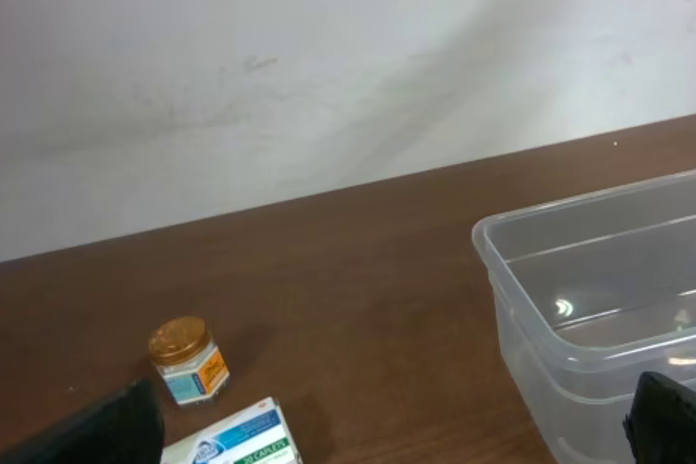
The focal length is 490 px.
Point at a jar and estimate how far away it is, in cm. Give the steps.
Location: (184, 352)
Endpoints: (169, 323), (207, 399)
Size in the image = √((207 − 169)² + (399 − 323)²) = 85 px
Physical size ≈ 5.8 cm
Depth = focal length × physical size ÷ size in the image = 490 × 5.8 ÷ 85 = 33.4 cm
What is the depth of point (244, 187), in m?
0.60
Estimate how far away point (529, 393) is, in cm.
28.0
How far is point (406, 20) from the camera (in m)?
0.55
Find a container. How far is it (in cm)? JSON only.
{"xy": [692, 275], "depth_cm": 34.7}
